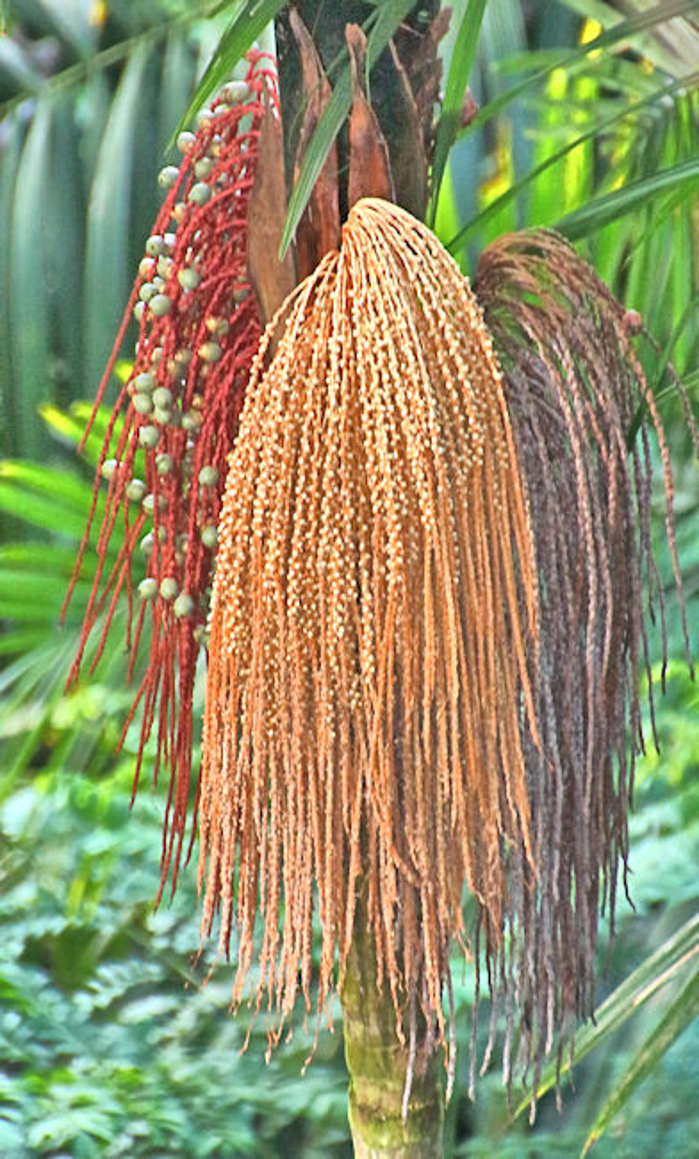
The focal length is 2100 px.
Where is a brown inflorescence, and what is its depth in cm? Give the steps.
Position in the image: (575, 608)
Edge pixels: (539, 1072), (575, 252)
Span in the image = sqrt((575 - 539)^2 + (1072 - 252)^2) = 821 px
Real span ≈ 62.0 cm
Distance = focal length * real span / span in the image = 2100 * 62.0 / 821 = 158.6 cm
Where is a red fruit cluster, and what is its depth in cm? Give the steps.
Position in the image: (182, 425)
Edge pixels: (161, 888), (254, 54)
Span in the image = sqrt((254 - 161)^2 + (888 - 54)^2) = 839 px
Real span ≈ 66.1 cm
Distance = focal length * real span / span in the image = 2100 * 66.1 / 839 = 165.4 cm
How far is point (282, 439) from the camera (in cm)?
147.6
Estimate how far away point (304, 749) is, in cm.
150.3
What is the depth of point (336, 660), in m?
1.475
